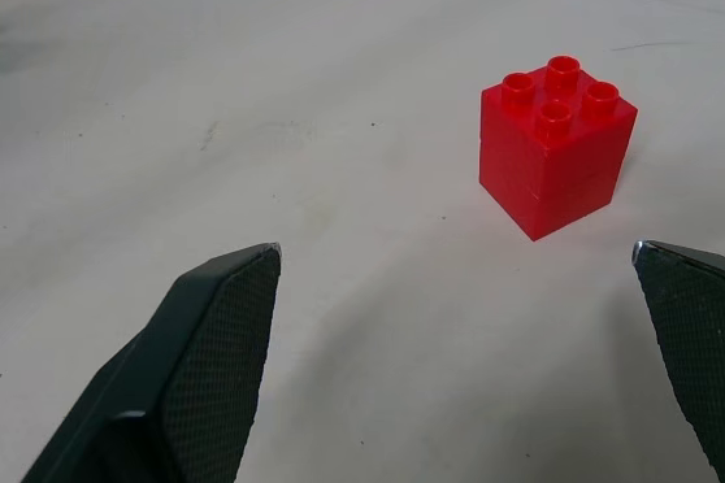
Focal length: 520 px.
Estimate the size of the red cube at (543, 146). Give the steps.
Physical size ≈ 4.8 cm
Edges: (480, 179), (629, 103)
Apparent size = √((629 - 480)² + (179 - 103)²) = 167 px
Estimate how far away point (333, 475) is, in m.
0.109
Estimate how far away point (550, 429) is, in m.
0.110
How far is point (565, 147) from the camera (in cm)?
12.8
